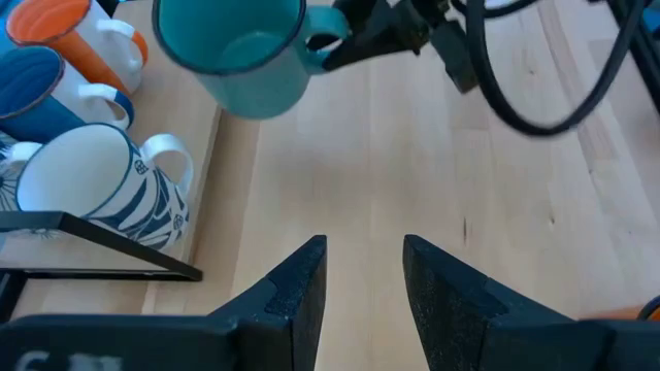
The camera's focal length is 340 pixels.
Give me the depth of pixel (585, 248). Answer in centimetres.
32.4
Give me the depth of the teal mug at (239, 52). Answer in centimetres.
27.3
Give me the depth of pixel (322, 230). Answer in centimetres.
36.0
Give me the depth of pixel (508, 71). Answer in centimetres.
42.8
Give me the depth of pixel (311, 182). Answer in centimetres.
38.7
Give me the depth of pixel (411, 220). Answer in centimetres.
35.5
